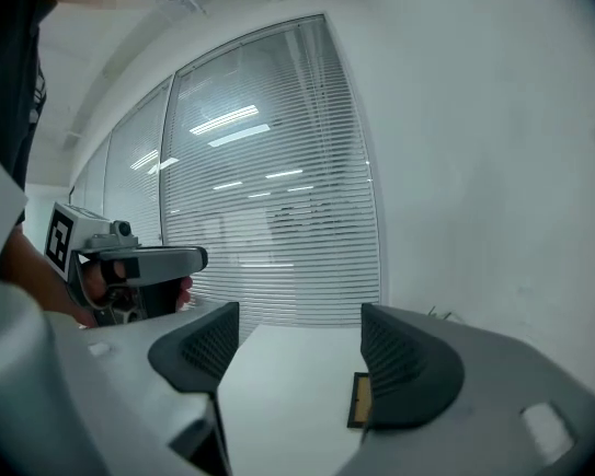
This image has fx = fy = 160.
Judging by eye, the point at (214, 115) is 69 centimeters from the camera.
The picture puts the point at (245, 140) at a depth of 67 centimeters.
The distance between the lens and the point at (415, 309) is 56 centimeters.
